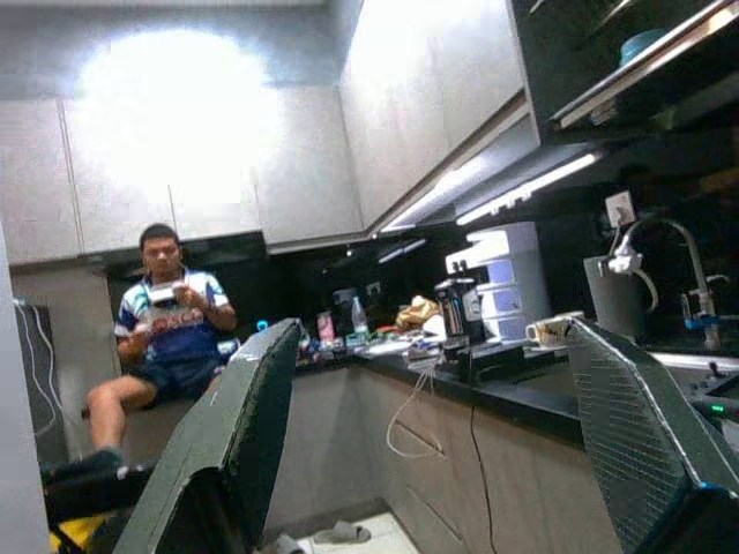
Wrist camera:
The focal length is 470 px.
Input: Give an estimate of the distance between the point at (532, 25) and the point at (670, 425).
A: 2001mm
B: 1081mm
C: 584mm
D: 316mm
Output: B
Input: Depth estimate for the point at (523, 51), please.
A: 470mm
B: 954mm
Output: B
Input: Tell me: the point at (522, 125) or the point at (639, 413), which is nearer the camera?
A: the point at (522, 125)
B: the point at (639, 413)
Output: B
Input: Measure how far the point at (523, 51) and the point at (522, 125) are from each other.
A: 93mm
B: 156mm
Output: B
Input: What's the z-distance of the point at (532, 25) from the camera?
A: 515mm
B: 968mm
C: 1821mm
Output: B
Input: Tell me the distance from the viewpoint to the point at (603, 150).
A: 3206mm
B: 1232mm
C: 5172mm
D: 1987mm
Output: B
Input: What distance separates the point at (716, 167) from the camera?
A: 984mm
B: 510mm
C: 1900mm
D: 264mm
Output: A
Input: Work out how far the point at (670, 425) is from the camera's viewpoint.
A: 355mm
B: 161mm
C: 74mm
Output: C
